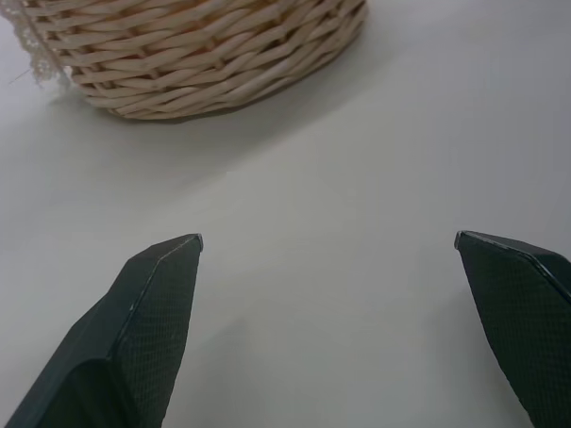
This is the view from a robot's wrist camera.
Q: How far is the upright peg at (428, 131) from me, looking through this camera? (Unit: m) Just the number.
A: Not found
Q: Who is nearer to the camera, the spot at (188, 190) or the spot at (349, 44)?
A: spot at (188, 190)
